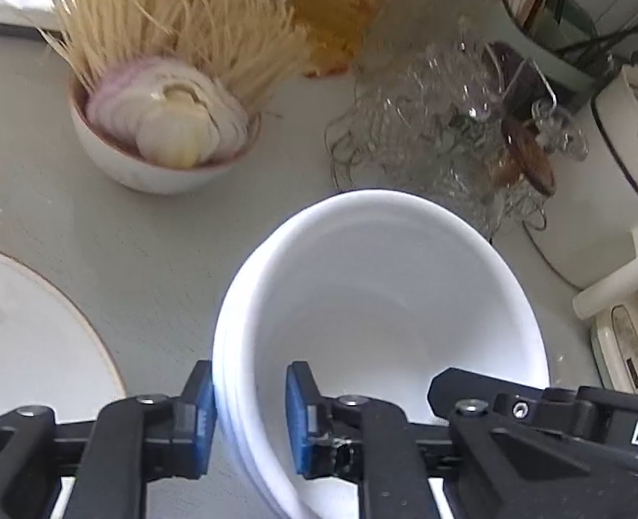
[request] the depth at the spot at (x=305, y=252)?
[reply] ~16.6 cm
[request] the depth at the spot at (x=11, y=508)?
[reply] ~6.3 cm
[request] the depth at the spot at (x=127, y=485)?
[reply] ~7.0 cm
